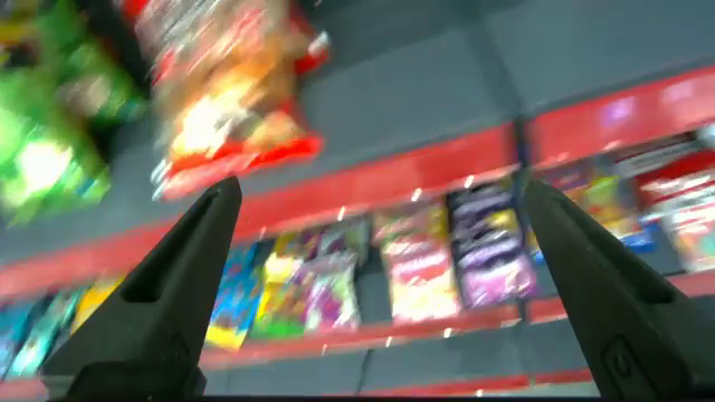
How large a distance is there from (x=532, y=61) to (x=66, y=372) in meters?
0.329

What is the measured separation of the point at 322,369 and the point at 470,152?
88.3cm

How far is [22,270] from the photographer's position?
417mm

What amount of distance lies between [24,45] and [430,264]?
1.989 feet

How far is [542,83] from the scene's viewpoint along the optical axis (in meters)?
0.274

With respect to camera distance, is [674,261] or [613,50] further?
[674,261]

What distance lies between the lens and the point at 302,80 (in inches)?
15.75

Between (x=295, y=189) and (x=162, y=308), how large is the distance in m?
0.244

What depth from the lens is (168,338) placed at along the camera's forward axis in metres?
0.077

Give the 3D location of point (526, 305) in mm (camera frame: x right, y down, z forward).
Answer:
(265, 147, 580)

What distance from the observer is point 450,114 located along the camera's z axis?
292 mm

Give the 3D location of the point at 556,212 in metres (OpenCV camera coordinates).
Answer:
(0.058, 0.000, 0.108)

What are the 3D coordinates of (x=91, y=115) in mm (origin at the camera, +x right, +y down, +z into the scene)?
(-362, -132, 498)

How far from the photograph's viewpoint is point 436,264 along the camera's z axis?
63.2cm

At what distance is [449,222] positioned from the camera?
0.679 metres

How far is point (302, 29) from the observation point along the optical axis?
394 millimetres

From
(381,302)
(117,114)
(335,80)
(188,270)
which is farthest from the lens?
(381,302)

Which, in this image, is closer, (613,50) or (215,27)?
(613,50)

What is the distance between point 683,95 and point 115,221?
19.53 inches

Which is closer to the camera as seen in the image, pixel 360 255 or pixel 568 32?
pixel 568 32

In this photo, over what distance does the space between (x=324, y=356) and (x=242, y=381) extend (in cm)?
25.7

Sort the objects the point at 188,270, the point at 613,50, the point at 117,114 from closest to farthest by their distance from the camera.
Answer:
the point at 188,270, the point at 613,50, the point at 117,114

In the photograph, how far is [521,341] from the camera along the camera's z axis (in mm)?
892
